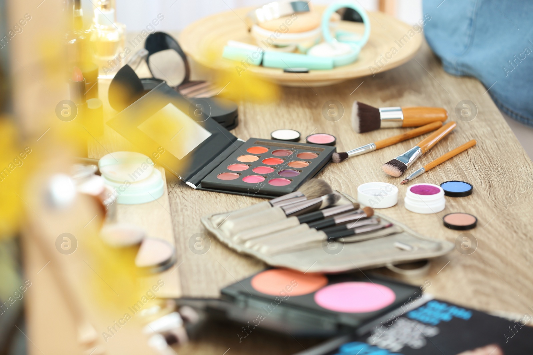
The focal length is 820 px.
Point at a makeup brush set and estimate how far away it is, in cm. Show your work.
Location: (321, 232)
Edges: (201, 221), (451, 245)
Size in the image = √((451 - 201)² + (245 - 221)²) = 251 px
Physical size ≈ 20.8 cm
Distance = focal length × physical size / size in the image = 820 × 20.8 / 251 = 68.0 cm
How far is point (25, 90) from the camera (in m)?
0.390
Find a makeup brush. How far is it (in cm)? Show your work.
Location: (308, 239)
Edges: (245, 246), (391, 226)
Size in the image = √((391 - 245)² + (246 - 226)²) = 147 px
Physical size ≈ 12.0 cm
Distance = focal length × physical size / size in the image = 820 × 12.0 / 147 = 66.9 cm
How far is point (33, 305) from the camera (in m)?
0.393
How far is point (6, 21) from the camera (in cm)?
37.4
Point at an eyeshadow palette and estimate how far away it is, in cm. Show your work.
Location: (214, 148)
Edges: (113, 117), (311, 176)
Size in the image = √((311 - 113)² + (176 - 117)²) = 207 px
Physical size ≈ 20.7 cm
Distance = focal length × physical size / size in the image = 820 × 20.7 / 207 = 82.0 cm
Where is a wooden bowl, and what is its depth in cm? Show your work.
Location: (369, 63)
Edges: (181, 43), (415, 50)
Size in the image = √((415 - 181)² + (50 - 43)²) = 234 px
Physical size ≈ 31.2 cm
Distance = focal length × physical size / size in the image = 820 × 31.2 / 234 = 109.3 cm
